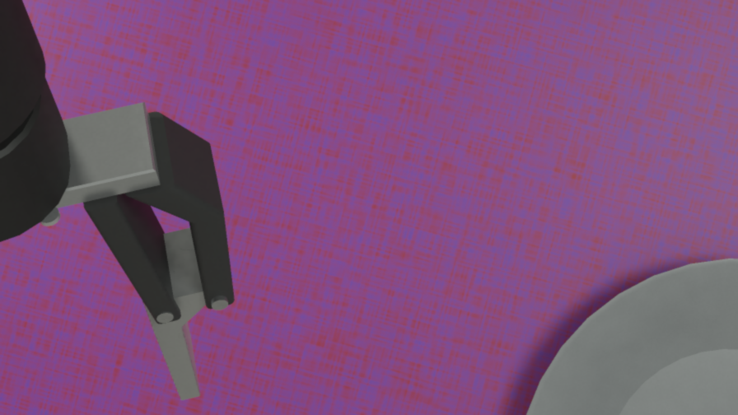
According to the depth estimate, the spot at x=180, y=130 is 30.4 cm from the camera.
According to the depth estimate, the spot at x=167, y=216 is 66.7 cm from the camera.
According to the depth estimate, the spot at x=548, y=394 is 64.4 cm from the camera.
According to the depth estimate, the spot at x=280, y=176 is 66.7 cm from the camera.
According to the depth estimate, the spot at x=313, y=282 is 66.7 cm from the camera.
